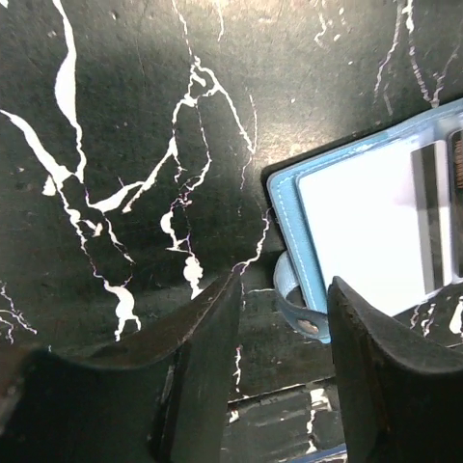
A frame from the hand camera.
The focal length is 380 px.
How far is the fingertip position from the thin credit card at column 430, row 169?
[A] 41 mm
[B] 88 mm
-> B
